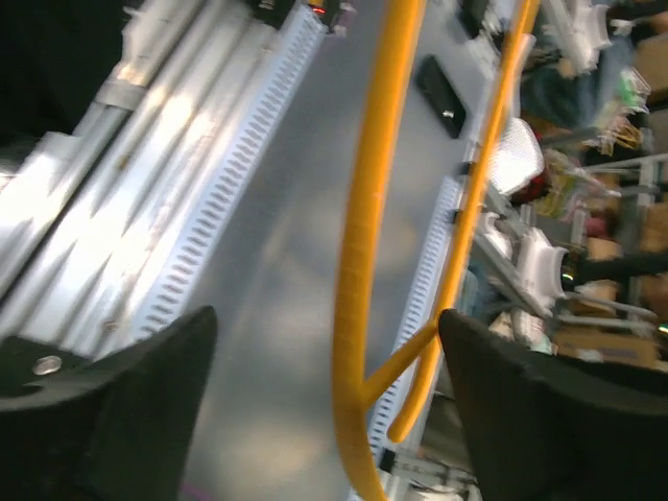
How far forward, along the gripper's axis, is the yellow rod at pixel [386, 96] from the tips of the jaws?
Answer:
14 millimetres
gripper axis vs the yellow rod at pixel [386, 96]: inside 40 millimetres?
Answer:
no
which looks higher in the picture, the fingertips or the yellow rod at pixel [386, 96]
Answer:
the yellow rod at pixel [386, 96]
